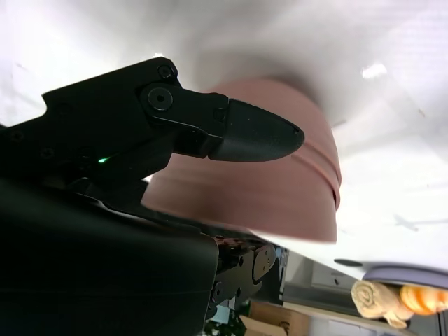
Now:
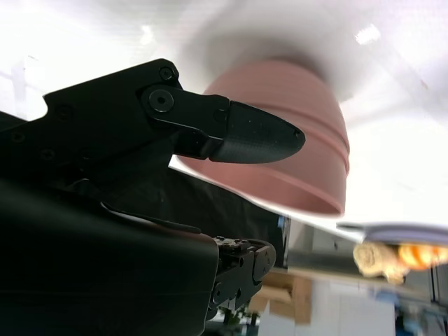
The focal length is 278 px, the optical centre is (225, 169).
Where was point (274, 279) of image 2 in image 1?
[269, 312]
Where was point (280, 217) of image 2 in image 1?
[277, 247]
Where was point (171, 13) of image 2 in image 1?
[159, 26]
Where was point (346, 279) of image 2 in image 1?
[346, 318]
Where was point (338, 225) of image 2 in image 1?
[336, 260]
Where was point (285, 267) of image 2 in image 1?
[280, 301]
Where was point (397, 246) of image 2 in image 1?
[399, 287]
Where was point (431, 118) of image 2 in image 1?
[431, 150]
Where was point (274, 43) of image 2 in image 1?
[263, 61]
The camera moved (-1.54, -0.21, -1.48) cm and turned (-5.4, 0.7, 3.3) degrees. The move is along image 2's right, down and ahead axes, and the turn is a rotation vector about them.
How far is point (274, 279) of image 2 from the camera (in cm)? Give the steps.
Same point in image 1: (269, 312)
Lens distortion: small
Without the rotation = (269, 312) rotated by (5.4, -0.7, -3.3) degrees = (271, 278)
Parallax in x = 271 − 274 = -3 px, too small to triangulate
Estimated depth ≈ 198.7 cm
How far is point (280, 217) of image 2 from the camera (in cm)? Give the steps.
Same point in image 1: (277, 247)
Lens distortion: small
Without the rotation = (277, 247) rotated by (5.4, -0.7, -3.3) degrees = (276, 216)
Parallax in x = 276 − 280 = -4 px, too small to triangulate
Estimated depth ≈ 101.2 cm
